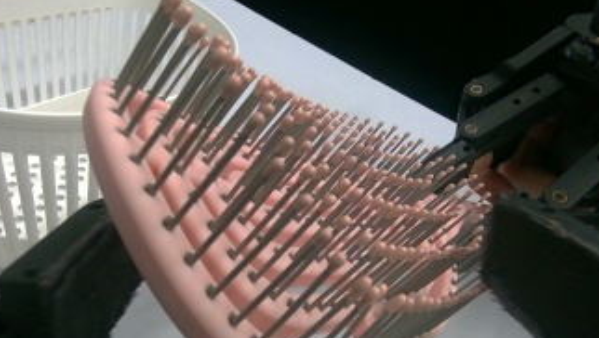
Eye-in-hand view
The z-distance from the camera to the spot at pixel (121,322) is 19 cm.
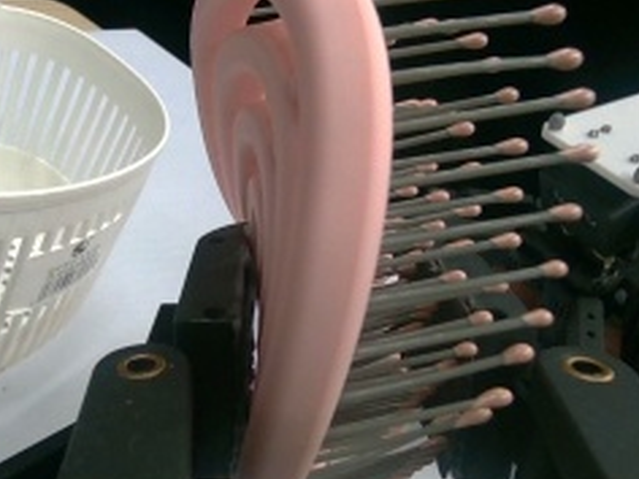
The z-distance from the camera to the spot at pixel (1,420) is 21 cm.
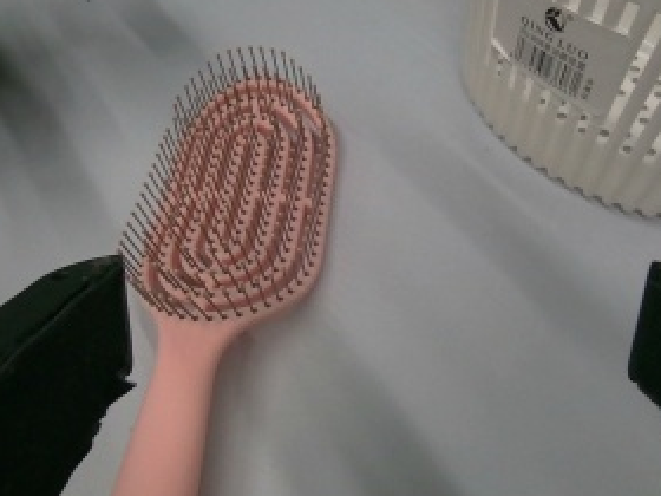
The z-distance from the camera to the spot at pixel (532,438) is 16 cm.
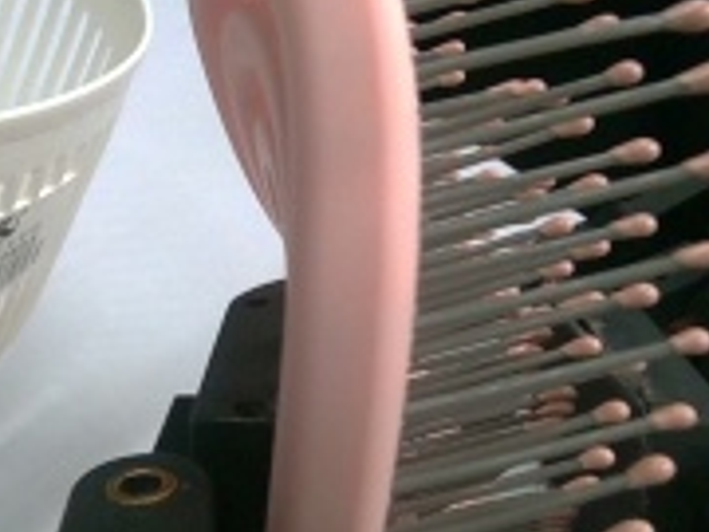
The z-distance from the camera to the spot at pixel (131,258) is 30 cm.
